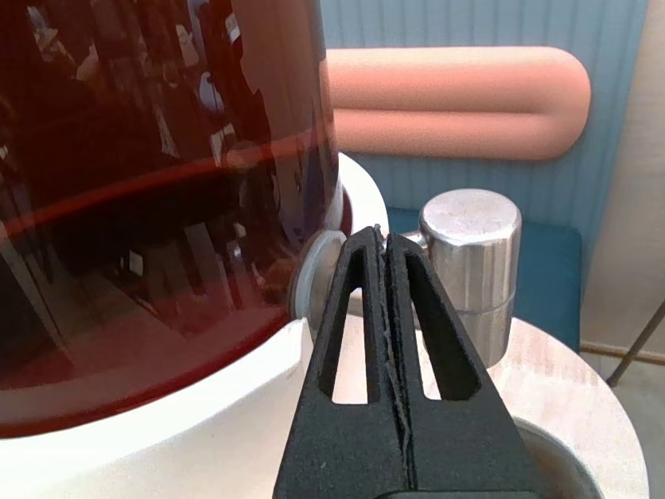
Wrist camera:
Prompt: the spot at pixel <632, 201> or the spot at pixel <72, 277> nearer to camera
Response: The spot at pixel <72, 277>.

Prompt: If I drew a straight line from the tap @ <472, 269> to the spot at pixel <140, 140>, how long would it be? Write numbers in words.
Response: Eight centimetres.

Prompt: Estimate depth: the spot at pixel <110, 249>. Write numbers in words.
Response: Eleven centimetres.

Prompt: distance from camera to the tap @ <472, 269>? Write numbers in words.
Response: Twelve centimetres.

